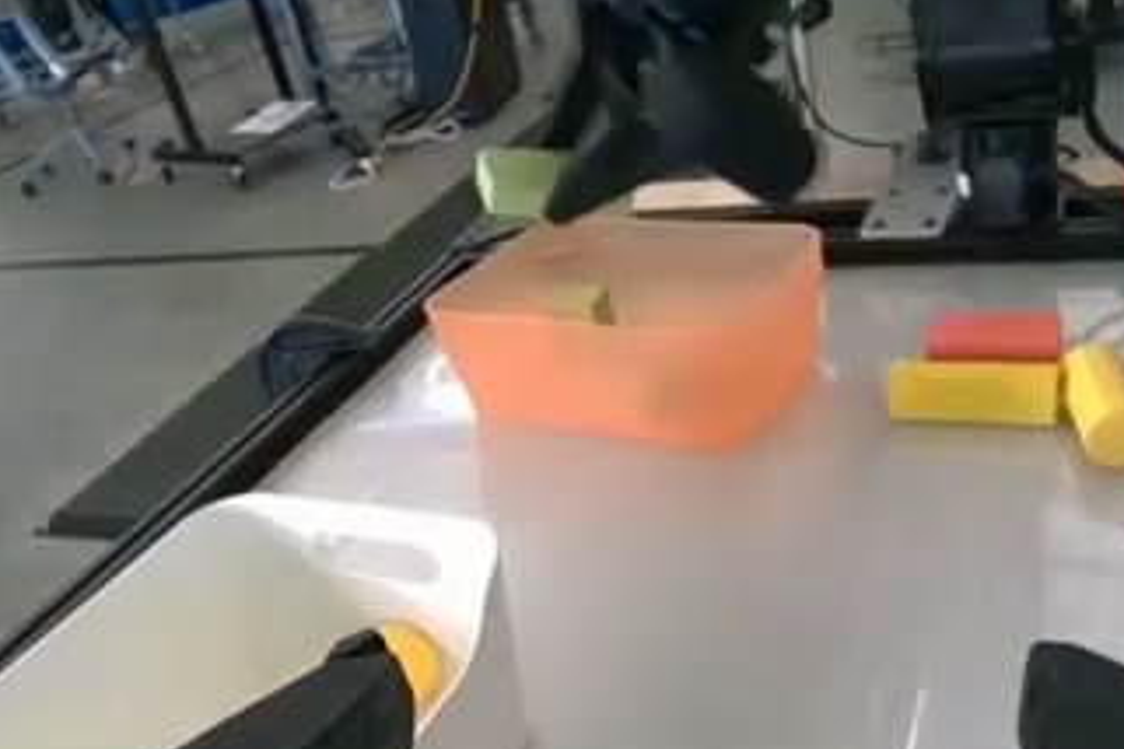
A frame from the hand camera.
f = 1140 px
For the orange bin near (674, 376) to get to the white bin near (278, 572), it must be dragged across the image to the left.
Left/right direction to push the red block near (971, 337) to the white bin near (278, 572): left.
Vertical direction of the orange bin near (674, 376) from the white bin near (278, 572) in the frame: up
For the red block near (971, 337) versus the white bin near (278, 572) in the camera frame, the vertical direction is up.
